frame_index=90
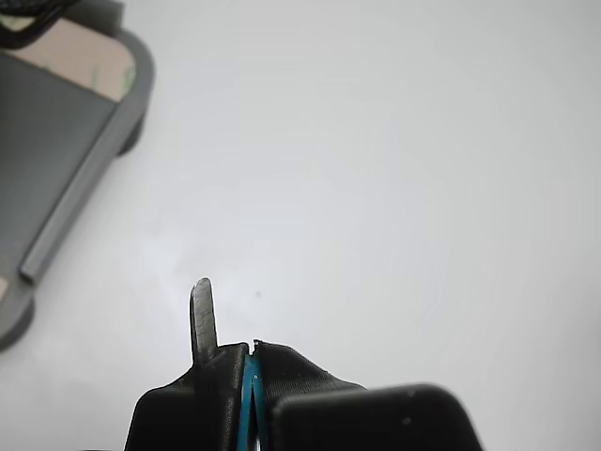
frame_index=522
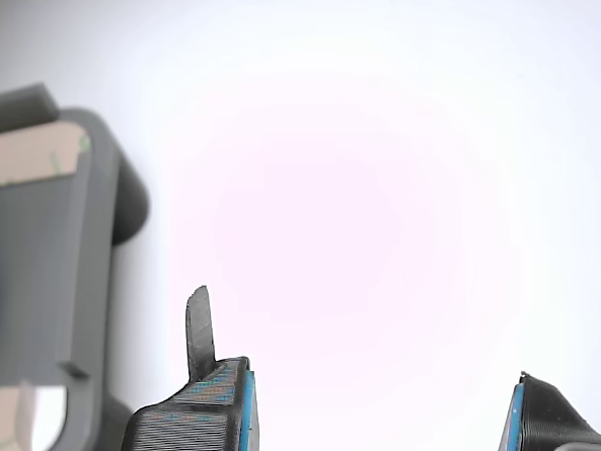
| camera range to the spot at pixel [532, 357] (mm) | 277 |
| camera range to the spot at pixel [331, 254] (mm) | 314 |
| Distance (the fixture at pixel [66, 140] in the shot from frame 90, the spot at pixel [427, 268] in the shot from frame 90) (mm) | 206 |
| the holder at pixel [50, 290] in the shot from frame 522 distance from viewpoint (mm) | 266 |
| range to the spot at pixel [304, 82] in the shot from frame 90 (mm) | 366 |
